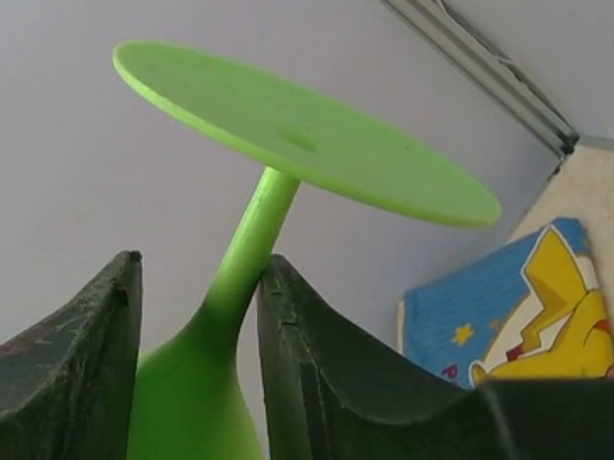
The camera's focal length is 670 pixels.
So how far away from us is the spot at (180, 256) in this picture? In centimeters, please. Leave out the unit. 76.0
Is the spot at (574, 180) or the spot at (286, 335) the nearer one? spot at (286, 335)
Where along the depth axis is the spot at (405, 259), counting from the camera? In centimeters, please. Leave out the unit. 85.9
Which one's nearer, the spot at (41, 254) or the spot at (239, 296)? spot at (239, 296)
